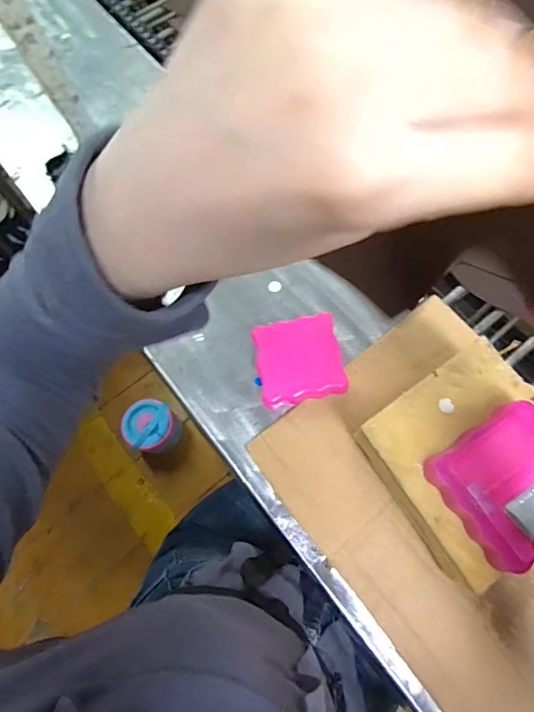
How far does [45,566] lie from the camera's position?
1.158 meters

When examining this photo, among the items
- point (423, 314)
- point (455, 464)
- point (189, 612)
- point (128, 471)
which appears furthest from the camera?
point (128, 471)

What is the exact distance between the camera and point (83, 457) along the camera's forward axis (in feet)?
4.019

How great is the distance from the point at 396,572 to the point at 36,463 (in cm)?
37.3

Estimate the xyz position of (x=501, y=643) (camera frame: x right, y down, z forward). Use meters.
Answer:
(0.240, 0.294, 0.421)

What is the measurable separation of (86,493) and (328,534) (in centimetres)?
94.3

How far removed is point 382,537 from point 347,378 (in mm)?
184

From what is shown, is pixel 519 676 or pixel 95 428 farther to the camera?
pixel 95 428

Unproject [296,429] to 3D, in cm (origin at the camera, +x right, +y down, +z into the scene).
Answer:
(3.7, 8.9, 51.5)

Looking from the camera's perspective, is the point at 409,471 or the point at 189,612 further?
the point at 409,471

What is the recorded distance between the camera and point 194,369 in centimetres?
55.7

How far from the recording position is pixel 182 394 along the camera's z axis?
1.778 ft

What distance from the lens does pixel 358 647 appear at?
48.1 cm

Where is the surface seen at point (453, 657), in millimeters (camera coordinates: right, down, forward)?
(191, 309, 425)

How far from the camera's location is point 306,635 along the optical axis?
41.0 cm

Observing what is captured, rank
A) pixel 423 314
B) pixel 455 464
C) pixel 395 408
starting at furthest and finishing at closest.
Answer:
pixel 423 314 → pixel 395 408 → pixel 455 464

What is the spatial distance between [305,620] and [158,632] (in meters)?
0.249

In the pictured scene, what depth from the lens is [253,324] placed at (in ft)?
1.848

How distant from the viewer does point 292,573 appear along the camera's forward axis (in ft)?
1.641

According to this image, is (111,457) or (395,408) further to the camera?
(111,457)

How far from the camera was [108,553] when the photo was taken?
1172 millimetres

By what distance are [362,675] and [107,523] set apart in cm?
90.4

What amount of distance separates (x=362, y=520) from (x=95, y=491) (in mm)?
958
